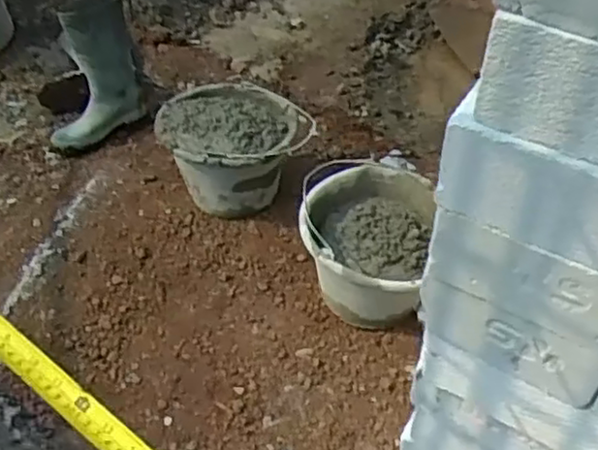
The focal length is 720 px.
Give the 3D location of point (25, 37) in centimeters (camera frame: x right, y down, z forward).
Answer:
(-96.4, -66.2, 254.3)

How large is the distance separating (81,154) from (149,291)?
57.7 cm

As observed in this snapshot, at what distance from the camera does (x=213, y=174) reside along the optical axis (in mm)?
1556

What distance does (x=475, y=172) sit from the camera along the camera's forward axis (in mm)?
619

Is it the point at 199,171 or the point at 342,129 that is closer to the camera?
the point at 199,171

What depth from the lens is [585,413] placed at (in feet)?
2.460

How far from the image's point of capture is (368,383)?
54.14 inches

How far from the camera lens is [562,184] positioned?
58.0 cm

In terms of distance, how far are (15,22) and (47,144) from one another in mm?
800

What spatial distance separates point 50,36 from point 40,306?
1.357 meters

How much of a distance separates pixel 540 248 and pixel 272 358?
0.866 metres

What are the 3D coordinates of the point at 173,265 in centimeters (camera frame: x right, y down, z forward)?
(-27.8, 8.9, 159.5)

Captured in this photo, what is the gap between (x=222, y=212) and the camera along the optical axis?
166.2 centimetres

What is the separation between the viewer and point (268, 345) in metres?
1.444

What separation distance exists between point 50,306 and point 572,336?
1.163m

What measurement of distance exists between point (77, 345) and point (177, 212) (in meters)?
0.394

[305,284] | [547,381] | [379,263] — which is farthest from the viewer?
[305,284]

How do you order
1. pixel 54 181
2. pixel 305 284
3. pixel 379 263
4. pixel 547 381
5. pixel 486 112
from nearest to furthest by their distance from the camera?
1. pixel 486 112
2. pixel 547 381
3. pixel 379 263
4. pixel 305 284
5. pixel 54 181

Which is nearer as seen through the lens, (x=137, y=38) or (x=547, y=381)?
(x=547, y=381)

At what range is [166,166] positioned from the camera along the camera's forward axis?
1884 mm

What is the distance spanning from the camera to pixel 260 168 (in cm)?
155.4

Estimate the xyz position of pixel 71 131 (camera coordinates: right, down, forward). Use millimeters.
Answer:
(-608, -250, 1925)
